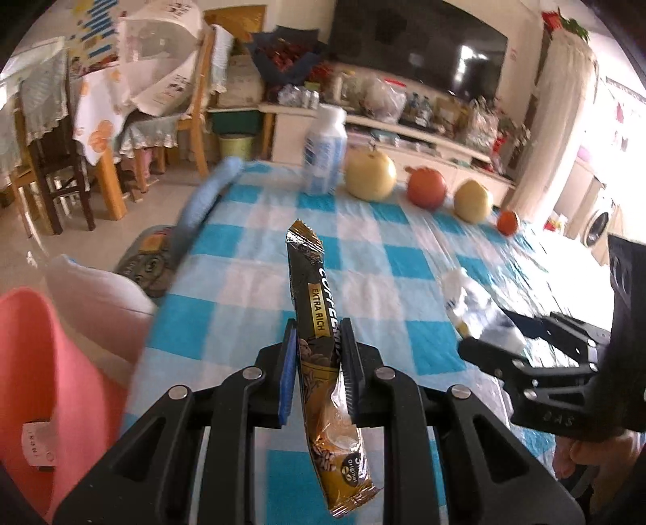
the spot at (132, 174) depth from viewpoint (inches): 46
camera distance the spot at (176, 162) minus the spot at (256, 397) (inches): 55
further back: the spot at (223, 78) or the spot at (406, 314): spot at (223, 78)
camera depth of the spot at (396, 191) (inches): 17
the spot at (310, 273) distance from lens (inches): 5
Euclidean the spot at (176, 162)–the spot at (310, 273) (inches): 73
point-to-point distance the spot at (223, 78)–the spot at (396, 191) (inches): 48
